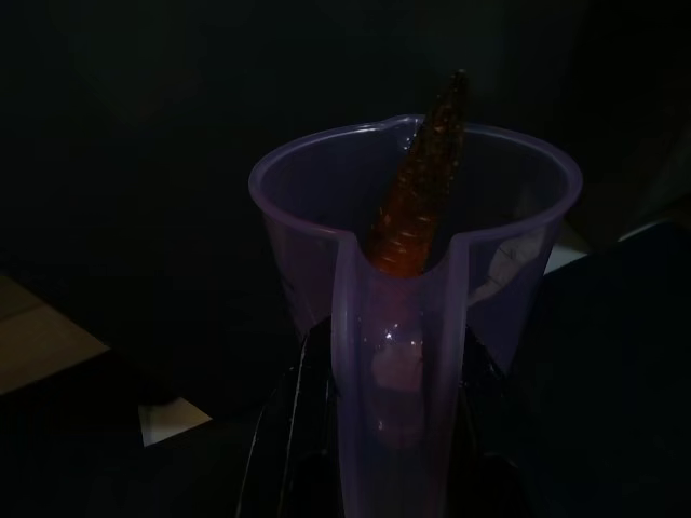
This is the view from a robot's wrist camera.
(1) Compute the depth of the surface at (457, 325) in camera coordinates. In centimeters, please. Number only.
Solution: 7.8
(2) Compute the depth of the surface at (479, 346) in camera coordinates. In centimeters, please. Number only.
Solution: 7.6
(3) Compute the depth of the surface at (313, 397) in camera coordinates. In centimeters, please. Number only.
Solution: 7.1
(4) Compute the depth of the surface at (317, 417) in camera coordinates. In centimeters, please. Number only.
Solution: 6.9
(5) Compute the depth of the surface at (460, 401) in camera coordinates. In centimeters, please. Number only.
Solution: 7.0
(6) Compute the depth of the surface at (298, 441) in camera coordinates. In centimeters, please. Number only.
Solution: 6.6
